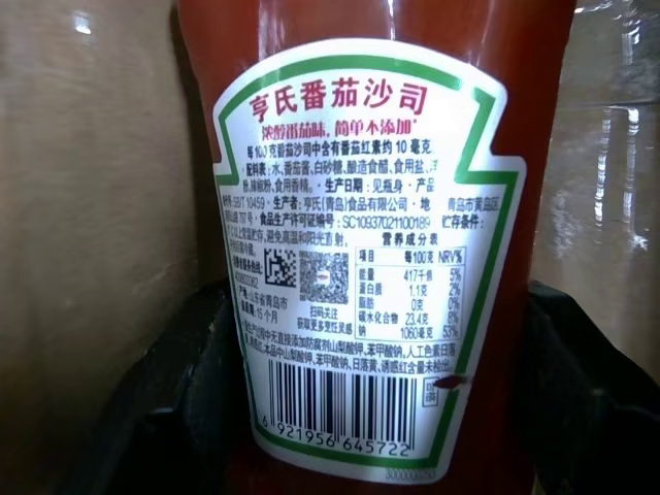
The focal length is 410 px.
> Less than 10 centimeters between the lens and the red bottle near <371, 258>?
Yep.
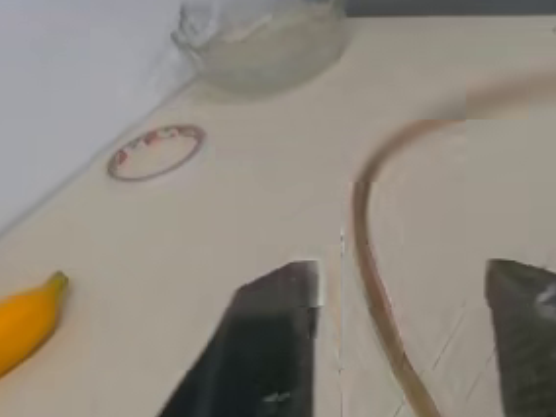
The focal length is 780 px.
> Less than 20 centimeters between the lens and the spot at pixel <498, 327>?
Yep.
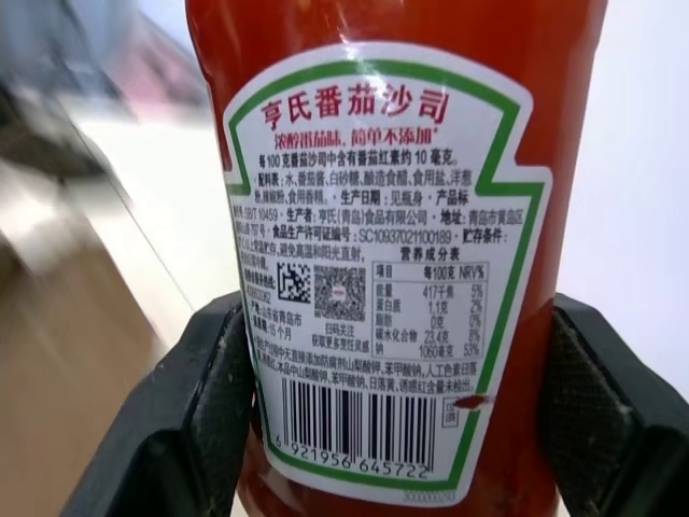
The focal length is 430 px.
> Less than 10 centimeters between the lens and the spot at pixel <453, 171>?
Yep.
